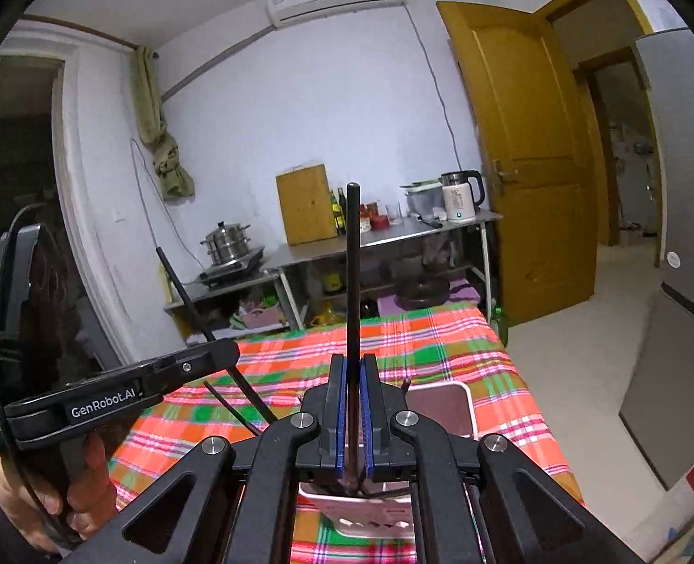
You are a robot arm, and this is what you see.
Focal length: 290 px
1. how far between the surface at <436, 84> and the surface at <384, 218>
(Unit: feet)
distance from the surface at <436, 84> to the surface at <384, 218> is roughly 3.1 feet
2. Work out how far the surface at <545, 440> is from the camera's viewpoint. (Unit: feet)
The surface at <545, 440> is at a depth of 0.8 feet.
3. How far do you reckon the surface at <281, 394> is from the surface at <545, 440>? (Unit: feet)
Taking depth into account, the surface at <281, 394> and the surface at <545, 440> are 1.4 feet apart.
